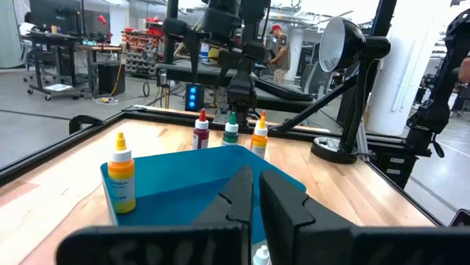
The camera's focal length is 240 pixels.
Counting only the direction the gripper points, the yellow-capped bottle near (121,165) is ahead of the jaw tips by 21 cm.
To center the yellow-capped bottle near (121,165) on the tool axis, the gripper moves 18 cm to the left and 10 cm down.
